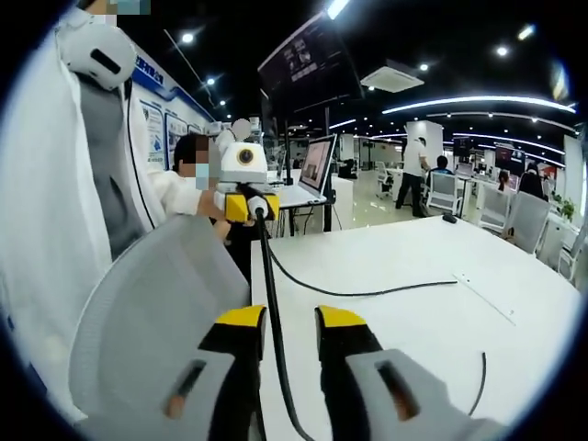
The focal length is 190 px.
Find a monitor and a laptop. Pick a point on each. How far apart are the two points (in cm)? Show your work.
Monitor: pixel (319, 153), depth ≈ 77.9 cm
Laptop: pixel (307, 192), depth ≈ 83.9 cm
Difference across the image ≈ 16.6 cm
Depth difference = 83.9 − 77.9 = 6.0 cm
Straight-line distance = √(difference across the image² + depth difference²) = √(16.6² + 6.0²) = 17.7 cm
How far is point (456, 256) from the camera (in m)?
0.507
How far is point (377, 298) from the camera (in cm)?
40.6
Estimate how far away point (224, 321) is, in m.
0.084
